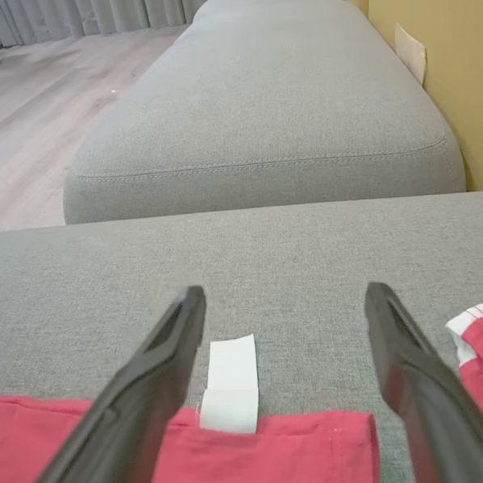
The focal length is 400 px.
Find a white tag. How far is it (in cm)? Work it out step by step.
Position in the image: (230, 382)
Edges: (207, 381), (258, 384)
Size in the image = √((258 − 207)² + (384 − 381)²) = 51 px
Actual size ≈ 2.6 cm
Distance from the camera = focal length × actual size / size in the image = 400 × 2.6 / 51 = 20.4 cm
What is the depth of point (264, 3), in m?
1.31
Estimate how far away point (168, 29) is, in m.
3.07
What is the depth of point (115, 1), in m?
3.10
